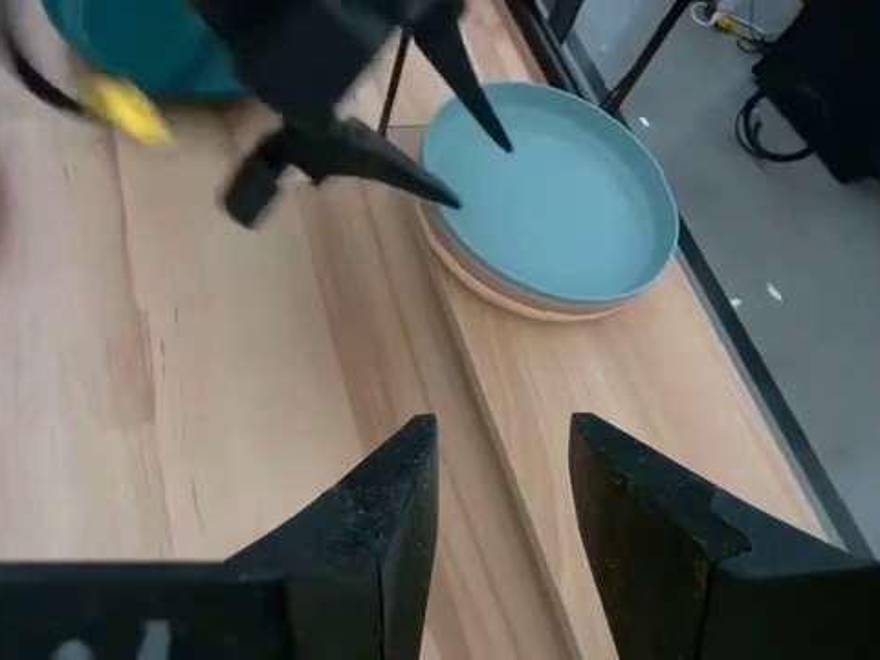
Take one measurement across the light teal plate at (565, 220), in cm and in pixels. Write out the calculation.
Real span: about 18.9 cm
Edges: (439, 114), (659, 272)
Apparent span = sqrt((659 - 439)^2 + (272 - 114)^2) = 271 px
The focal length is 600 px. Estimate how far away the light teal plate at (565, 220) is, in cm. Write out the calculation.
Distance from the camera = focal length * real span / apparent span = 600 * 18.9 / 271 = 41.8 cm
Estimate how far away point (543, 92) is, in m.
0.448
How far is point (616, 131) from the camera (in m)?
0.453
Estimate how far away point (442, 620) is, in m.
0.343
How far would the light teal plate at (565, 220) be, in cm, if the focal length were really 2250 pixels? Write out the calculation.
Distance from the camera = focal length * real span / apparent span = 2250 * 18.9 / 271 = 156.9 cm
